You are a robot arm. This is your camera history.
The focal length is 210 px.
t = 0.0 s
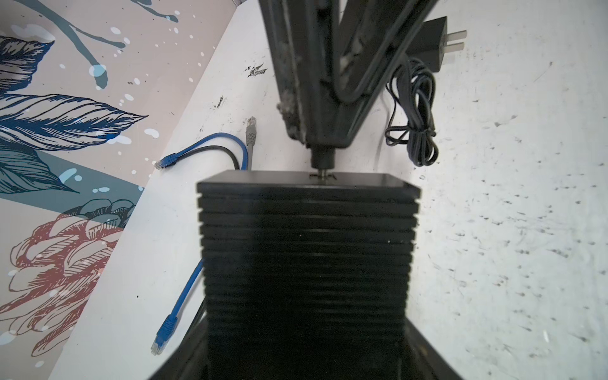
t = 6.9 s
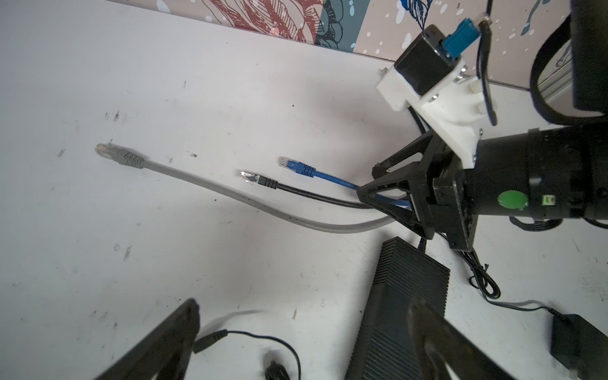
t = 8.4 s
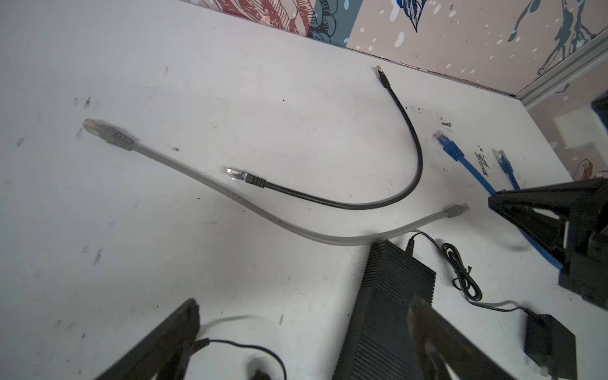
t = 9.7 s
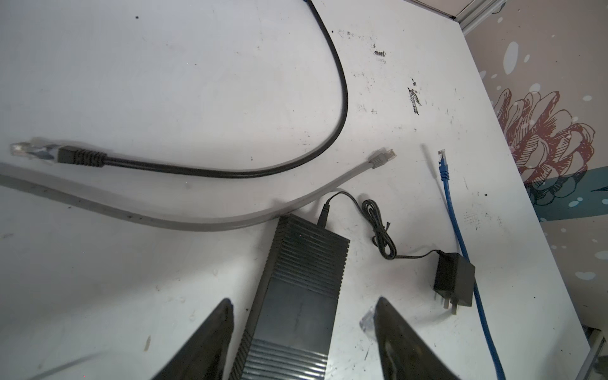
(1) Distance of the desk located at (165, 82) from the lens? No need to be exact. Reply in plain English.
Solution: It's about 8 inches away.
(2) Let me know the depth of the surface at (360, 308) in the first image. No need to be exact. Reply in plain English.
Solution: Maybe 3 inches.
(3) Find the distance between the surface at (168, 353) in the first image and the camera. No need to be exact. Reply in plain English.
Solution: The surface at (168, 353) in the first image sits about 9 inches away.
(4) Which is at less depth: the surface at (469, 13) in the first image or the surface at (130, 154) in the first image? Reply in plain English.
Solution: The surface at (469, 13) in the first image is in front.
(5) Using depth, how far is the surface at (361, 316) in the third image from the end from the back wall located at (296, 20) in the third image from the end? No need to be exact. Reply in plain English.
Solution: That's roughly 19 inches.
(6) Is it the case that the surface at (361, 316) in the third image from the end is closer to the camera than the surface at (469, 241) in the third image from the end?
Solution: No.
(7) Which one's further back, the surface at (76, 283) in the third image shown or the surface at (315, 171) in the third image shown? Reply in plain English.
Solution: The surface at (315, 171) in the third image shown is further away.
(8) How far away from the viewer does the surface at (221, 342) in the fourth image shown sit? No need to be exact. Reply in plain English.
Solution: About 3 inches from the camera.
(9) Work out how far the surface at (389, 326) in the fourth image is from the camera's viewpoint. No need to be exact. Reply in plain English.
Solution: Approximately 3 inches.
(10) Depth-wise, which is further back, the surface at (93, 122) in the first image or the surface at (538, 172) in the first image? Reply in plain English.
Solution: The surface at (93, 122) in the first image, it's more distant.
